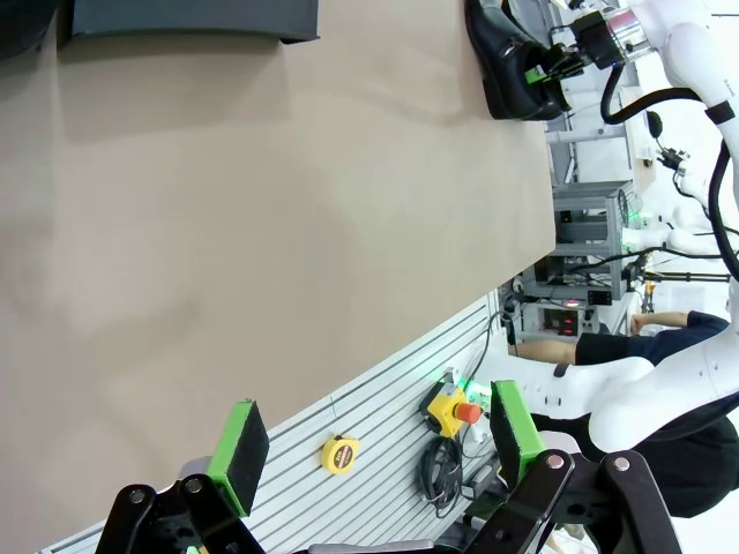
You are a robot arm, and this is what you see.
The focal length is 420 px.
1. Roughly how far is point x=480, y=429 from the black stand seen at x=191, y=17 in the actual scene (inches)?
36.9
2. Can you tell how far point x=674, y=248 is from the camera (inches)?
82.3
3. Roughly how far is point x=265, y=499 from point x=674, y=248 in the actual scene (inches)?
102.1
